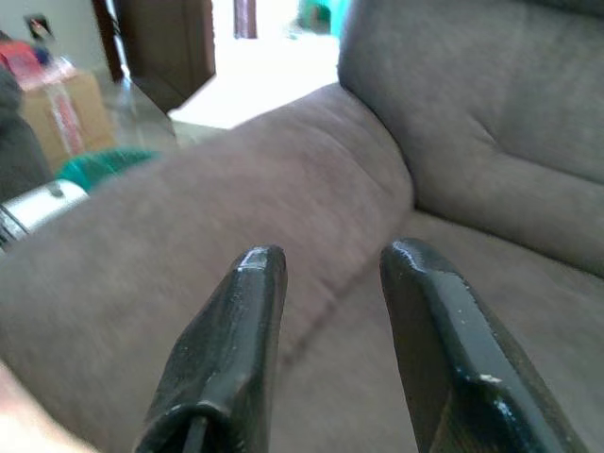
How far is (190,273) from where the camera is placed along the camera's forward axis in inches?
12.89

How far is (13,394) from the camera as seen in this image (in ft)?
0.946

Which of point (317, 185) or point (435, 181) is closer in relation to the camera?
point (317, 185)

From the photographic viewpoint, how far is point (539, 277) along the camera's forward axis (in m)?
0.518

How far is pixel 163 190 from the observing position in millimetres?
380

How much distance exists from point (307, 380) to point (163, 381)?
0.357 metres

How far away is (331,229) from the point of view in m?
0.447

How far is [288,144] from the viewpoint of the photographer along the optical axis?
1.606ft

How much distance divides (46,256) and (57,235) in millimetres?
24

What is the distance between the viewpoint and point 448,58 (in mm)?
542

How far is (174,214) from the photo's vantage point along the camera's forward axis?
35.9 centimetres

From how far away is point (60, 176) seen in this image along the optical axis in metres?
0.875

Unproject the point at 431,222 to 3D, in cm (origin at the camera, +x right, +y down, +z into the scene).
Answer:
(21.0, 0.5, 60.9)

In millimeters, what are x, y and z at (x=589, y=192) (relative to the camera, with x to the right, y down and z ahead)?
(395, -36, 518)

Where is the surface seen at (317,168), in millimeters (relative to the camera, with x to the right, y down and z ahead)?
(21, -64, 480)

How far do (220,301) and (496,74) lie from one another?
0.581 metres

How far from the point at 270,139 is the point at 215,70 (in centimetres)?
82.6

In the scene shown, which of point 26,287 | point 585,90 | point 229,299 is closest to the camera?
point 229,299

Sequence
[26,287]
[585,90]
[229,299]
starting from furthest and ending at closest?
[585,90], [26,287], [229,299]

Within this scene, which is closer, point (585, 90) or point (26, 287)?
point (26, 287)

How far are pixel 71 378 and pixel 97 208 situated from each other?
15.2cm

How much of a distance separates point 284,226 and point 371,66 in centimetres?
33.9

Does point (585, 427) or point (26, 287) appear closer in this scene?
point (26, 287)
